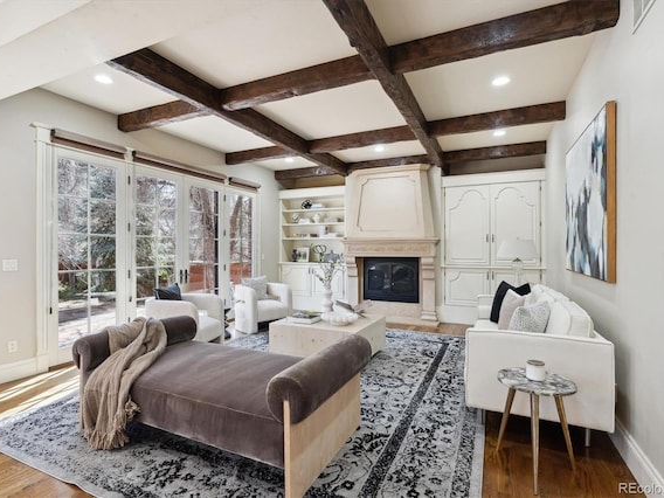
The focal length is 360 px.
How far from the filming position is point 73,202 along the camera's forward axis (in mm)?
3521

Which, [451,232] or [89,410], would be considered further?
[451,232]

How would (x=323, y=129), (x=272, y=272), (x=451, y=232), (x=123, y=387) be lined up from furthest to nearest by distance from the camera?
(x=272, y=272) → (x=451, y=232) → (x=323, y=129) → (x=123, y=387)

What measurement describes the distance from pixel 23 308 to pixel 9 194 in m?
1.01

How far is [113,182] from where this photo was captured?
3.93 meters

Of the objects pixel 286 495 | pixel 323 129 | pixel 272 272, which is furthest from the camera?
pixel 272 272

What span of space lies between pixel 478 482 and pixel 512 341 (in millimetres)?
790

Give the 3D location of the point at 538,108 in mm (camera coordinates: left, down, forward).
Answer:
(-2126, -1455, 3817)

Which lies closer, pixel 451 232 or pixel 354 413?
pixel 354 413

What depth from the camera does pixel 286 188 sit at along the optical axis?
7.27 metres

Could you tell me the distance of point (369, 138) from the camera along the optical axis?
460 cm

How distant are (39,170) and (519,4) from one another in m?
4.03

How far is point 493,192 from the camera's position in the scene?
18.0 feet

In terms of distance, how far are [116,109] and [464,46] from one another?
11.2 feet

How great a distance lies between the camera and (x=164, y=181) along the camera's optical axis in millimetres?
4541

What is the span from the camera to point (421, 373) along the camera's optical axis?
10.9 ft

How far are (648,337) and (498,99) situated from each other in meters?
2.70

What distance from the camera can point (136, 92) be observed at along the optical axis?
3352mm

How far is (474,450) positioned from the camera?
2079mm

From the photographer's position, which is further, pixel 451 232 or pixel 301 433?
pixel 451 232

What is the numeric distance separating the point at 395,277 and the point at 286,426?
4.69m

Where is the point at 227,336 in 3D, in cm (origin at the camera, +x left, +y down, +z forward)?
(132, 109, 451)

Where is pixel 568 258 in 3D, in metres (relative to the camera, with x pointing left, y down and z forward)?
(-2.12, 0.09, 3.32)
